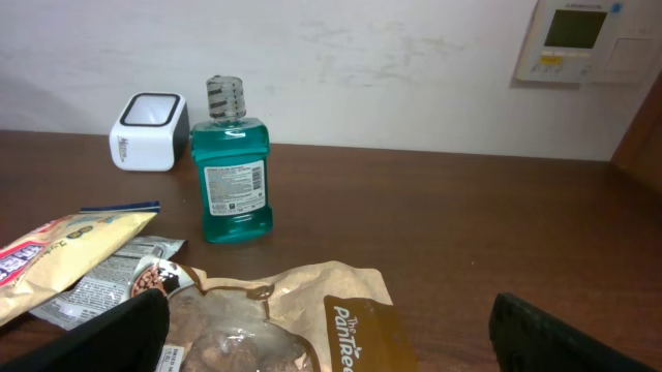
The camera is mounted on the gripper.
Figure out whether the barcode at (259, 168) lies left or right of the hand. Reply in plain English. -> Left!
gripper to the blue bottle: go left or go right? Reply in plain English. -> I'm going with left.
What distance lies between the packet at (56, 253) and the tips of the gripper in metres? Reply in plain English. -> 0.281 m from the fingertips.
Compute the distance along the gripper's forward axis from the finger tips to the blue bottle. (in metres) Reply in plain English. -> 0.234 m in the pointing direction.
